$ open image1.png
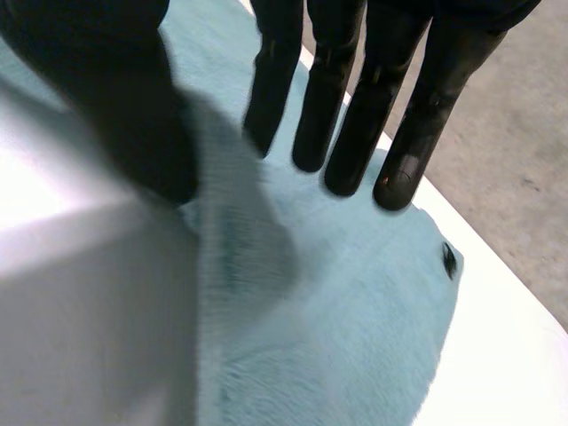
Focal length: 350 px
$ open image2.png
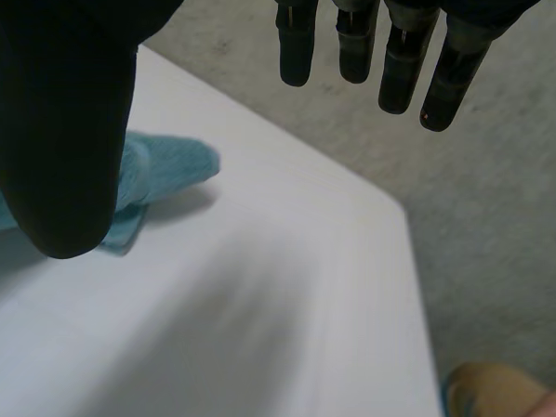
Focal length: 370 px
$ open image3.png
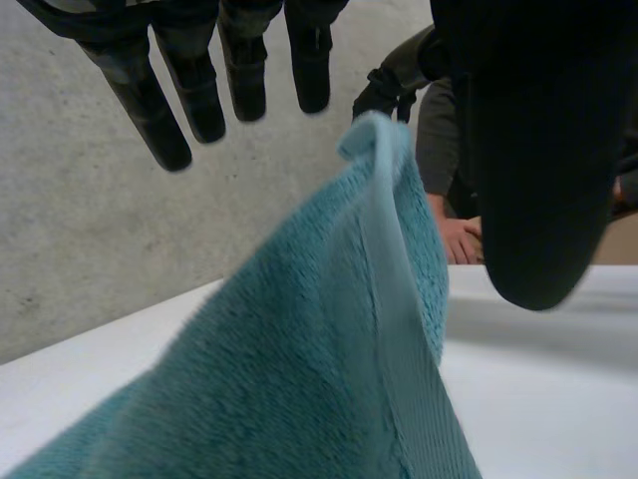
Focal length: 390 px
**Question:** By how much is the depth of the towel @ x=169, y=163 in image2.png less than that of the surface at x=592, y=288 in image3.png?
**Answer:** 0.146 metres

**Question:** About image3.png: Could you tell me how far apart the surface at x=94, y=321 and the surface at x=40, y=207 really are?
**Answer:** 0.201 metres

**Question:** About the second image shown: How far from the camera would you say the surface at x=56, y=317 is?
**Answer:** 0.228 metres

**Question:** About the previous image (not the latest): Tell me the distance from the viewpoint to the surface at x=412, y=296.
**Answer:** 0.466 metres

